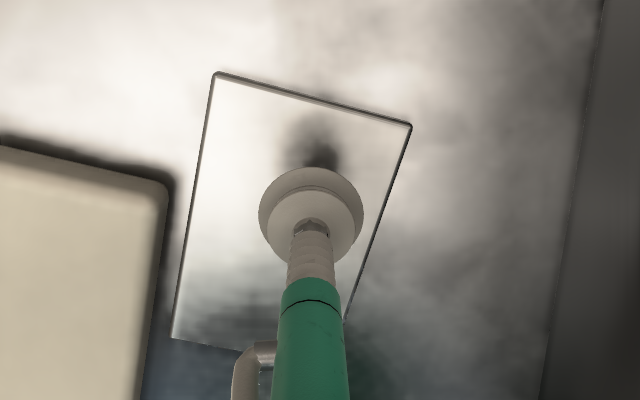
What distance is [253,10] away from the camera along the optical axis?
203 mm

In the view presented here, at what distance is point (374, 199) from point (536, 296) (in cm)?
12.2

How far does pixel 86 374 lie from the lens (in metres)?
0.246

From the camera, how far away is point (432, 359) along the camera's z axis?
0.285 m

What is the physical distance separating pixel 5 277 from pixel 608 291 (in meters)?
0.294

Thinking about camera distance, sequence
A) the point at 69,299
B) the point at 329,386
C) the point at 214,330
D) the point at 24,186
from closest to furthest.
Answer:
the point at 329,386
the point at 24,186
the point at 69,299
the point at 214,330

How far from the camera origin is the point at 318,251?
150 mm

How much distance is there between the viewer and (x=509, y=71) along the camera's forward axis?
216 millimetres

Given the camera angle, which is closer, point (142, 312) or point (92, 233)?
point (92, 233)

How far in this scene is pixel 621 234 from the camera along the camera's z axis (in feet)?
0.664

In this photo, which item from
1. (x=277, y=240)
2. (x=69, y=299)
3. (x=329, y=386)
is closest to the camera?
(x=329, y=386)

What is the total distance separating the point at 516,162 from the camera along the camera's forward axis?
23.4cm

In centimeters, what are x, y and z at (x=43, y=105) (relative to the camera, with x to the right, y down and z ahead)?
(-13.5, -4.6, 21.8)

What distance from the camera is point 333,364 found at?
0.331 feet

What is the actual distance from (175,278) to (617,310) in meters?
0.228

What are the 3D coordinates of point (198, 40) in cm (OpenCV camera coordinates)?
(-5.6, -7.4, 20.8)

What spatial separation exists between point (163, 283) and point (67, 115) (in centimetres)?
10.4

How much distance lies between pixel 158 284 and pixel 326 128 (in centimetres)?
13.5

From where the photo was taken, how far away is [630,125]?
192 millimetres

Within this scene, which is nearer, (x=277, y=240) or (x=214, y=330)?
(x=277, y=240)

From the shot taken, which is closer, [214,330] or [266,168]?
[266,168]

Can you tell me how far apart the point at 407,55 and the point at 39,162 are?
0.598ft

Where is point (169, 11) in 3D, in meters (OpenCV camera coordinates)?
(-0.068, -0.086, 0.203)
